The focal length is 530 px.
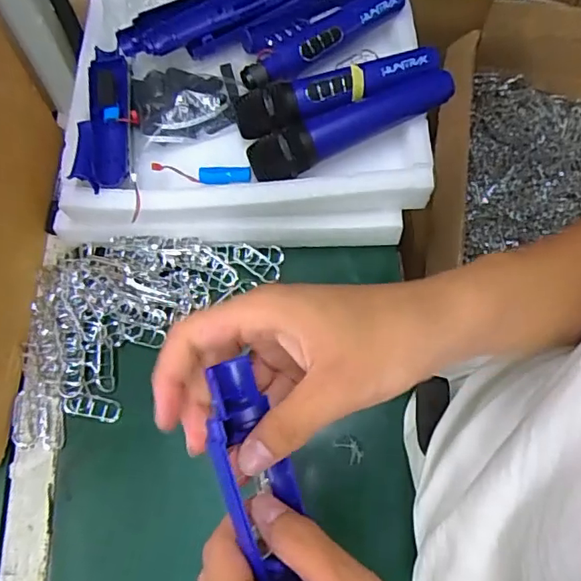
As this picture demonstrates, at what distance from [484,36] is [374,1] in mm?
459

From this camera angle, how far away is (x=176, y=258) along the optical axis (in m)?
0.547

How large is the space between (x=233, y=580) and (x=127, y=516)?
0.313m

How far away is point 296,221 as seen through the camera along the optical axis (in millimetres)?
530

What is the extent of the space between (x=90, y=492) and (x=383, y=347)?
0.371 metres

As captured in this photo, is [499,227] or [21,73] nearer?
[21,73]

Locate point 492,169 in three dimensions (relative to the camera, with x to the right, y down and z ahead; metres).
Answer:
(0.373, -0.223, 0.976)

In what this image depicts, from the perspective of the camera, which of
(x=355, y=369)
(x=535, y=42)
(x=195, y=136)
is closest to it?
(x=355, y=369)

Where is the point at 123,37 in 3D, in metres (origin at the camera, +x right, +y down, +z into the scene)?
(-0.174, -0.263, 0.549)

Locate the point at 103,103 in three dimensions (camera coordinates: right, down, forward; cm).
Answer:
(-18.8, -18.8, 52.9)

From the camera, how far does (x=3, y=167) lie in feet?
1.716

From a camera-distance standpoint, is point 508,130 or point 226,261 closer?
point 226,261

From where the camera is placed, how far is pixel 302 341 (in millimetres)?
234

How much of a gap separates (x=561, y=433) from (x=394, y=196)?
30.1 cm

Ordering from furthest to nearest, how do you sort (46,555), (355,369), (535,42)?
(535,42) > (46,555) > (355,369)

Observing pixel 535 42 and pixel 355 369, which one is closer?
pixel 355 369

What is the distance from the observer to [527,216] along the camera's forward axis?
3.145ft

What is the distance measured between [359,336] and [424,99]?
35.2cm

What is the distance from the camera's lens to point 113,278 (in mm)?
532

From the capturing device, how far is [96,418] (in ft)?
1.654

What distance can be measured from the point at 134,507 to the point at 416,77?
0.479m

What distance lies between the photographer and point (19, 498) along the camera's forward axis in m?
0.479

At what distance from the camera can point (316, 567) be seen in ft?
0.679
